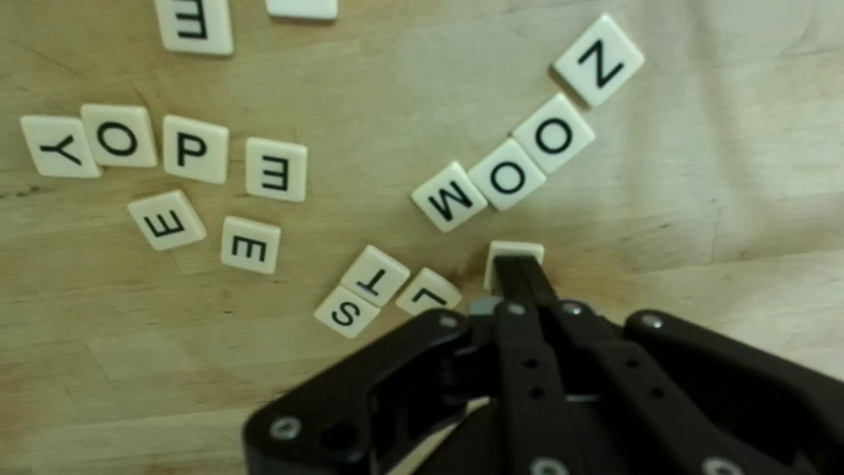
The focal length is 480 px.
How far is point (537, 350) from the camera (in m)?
0.10
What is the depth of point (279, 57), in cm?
13.9
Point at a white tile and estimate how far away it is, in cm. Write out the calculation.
Location: (602, 60)
Edges: (578, 39), (622, 84)
Span in the image = sqrt((622 - 578)^2 + (84 - 39)^2) = 63 px
Physical span: about 1.9 cm
Depth = focal length * physical span / span in the image = 480 * 1.9 / 63 = 14.5 cm
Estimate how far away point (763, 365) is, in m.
0.10
